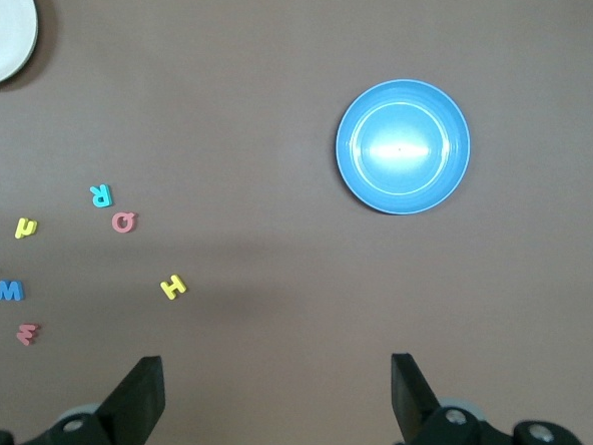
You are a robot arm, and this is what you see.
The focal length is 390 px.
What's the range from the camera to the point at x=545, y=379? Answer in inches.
Around 24.0 inches
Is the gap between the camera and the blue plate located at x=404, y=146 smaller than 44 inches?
Yep
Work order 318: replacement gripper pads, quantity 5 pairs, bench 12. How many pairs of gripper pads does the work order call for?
5 pairs
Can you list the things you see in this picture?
I see a blue plate, part of a white round item at the corner, several colorful letter shapes, and two dark gripper jaws over a grey-brown surface.
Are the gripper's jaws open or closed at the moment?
The gripper is open, with a wide gap between its two dark jaws.
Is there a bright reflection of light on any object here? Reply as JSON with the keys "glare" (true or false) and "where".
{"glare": true, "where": "center of the blue plate"}
